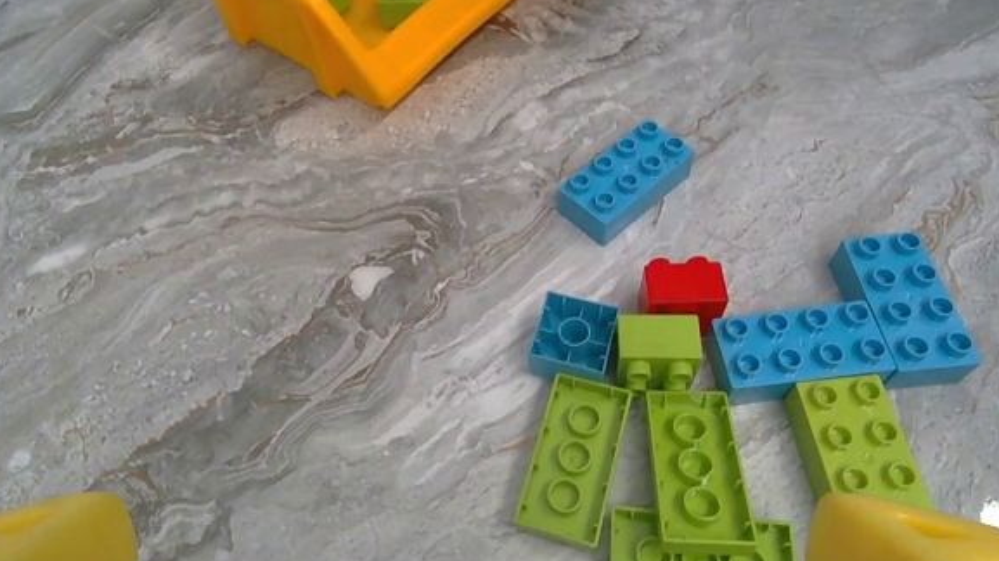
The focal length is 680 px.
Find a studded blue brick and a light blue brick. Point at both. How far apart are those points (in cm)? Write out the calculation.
Studded blue brick: pixel (648, 163), depth ≈ 33.0 cm
Light blue brick: pixel (759, 354), depth ≈ 27.1 cm
Gap across the image ≈ 9.1 cm
Depth gap = 33.0 − 27.1 = 5.9 cm
Total distance = √(gap across the image² + depth gap²) = √(9.1² + 5.9²) = 10.8 cm
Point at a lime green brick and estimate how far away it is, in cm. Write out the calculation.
Position in the image: (563, 502)
Opposite edges: (555, 537), (594, 382)
Size in the image = √((594 − 555)² + (537 − 382)²) = 160 px
Real size ≈ 6.3 cm
Depth = focal length × real size ÷ size in the image = 680 × 6.3 ÷ 160 = 26.8 cm
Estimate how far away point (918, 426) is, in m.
0.266
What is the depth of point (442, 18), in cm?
37.8
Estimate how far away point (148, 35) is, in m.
0.471
